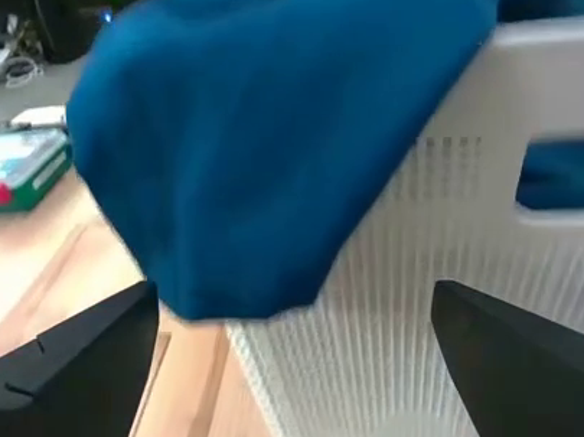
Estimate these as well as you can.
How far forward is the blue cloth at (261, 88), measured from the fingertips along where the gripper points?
about 11 mm

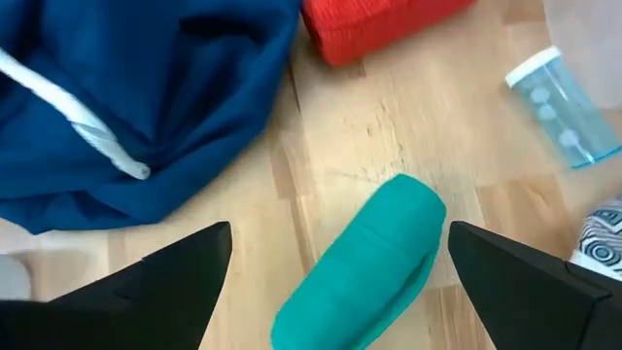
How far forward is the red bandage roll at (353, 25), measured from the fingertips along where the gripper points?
about 87 mm

